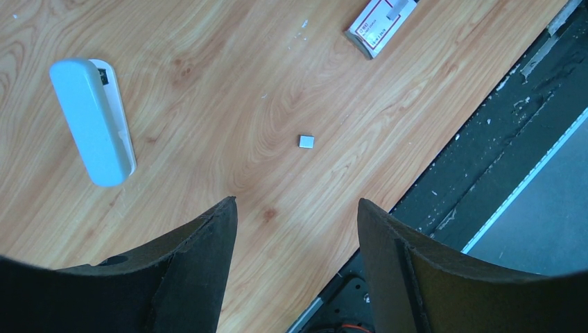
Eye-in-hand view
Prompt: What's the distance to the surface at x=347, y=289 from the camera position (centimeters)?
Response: 36.7 centimeters

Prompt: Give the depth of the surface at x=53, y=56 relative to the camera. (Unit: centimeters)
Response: 25.5 centimeters

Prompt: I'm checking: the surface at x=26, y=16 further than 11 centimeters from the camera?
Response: yes

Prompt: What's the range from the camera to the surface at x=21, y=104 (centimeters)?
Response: 25.9 centimeters

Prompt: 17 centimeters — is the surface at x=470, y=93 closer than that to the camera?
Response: no

